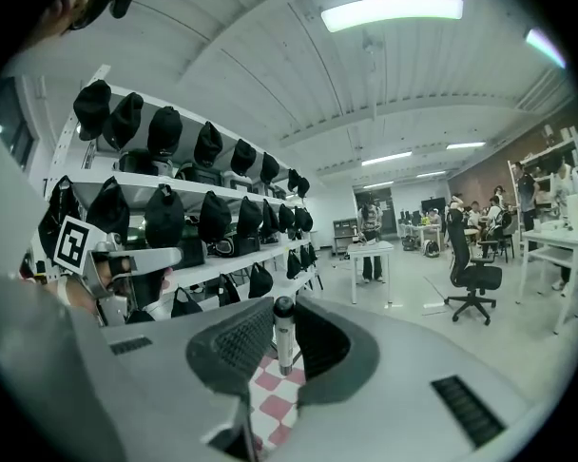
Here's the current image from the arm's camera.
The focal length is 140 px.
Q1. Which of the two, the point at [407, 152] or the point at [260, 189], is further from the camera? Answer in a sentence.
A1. The point at [407, 152] is further.

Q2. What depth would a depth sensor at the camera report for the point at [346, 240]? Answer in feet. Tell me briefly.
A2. Looks like 15.3 feet.

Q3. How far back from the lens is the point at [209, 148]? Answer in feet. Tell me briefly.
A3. Estimated at 2.0 feet.

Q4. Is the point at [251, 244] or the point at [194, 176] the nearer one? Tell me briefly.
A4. The point at [194, 176].

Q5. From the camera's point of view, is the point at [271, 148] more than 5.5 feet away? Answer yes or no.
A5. yes

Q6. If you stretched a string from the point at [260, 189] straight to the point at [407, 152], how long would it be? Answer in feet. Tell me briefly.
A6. Estimated: 10.9 feet.

